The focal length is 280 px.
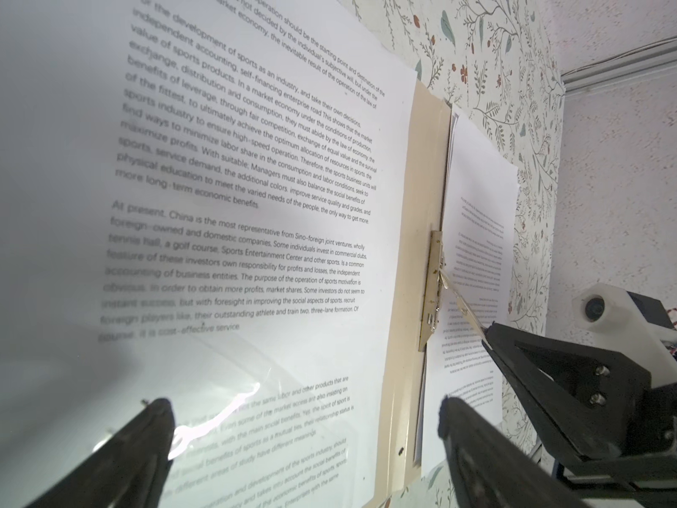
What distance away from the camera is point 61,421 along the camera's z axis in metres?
0.086

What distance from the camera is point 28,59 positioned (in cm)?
7.6

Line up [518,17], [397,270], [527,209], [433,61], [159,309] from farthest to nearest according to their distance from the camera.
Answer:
[527,209]
[518,17]
[433,61]
[397,270]
[159,309]

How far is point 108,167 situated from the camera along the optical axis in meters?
0.092

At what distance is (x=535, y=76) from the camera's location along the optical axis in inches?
19.28

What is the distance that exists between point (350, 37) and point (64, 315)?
0.195 m

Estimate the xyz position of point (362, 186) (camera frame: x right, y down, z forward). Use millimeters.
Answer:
(14, -41, 189)

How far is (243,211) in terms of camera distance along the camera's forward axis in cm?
12.9

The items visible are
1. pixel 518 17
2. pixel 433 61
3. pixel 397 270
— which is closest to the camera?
pixel 397 270

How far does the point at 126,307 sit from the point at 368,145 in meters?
0.159

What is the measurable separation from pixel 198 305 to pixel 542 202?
639 millimetres

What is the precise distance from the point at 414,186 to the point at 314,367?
151 millimetres

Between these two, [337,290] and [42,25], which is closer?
[42,25]

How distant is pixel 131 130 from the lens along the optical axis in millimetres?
96

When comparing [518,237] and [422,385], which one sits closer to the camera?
[422,385]

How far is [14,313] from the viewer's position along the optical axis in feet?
0.252

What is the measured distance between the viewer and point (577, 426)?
0.180 metres

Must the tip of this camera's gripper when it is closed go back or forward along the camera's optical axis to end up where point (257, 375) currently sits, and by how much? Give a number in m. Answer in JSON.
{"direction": "forward", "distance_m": 0.046}

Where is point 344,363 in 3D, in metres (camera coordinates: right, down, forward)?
(0.003, 0.066, 0.186)

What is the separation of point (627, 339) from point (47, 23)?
0.365 m

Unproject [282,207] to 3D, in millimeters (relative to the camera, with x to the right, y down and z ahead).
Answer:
(-30, -23, 145)

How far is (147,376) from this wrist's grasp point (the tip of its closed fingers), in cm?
6.6

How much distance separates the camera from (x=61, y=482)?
2.23 inches

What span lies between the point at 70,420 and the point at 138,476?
3.9cm

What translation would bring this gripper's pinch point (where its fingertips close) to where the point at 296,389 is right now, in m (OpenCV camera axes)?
(-0.014, 0.021, 0.064)

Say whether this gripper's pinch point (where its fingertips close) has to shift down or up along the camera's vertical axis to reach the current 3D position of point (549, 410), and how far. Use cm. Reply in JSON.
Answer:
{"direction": "down", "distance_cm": 4.1}

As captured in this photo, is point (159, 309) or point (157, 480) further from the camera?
point (159, 309)
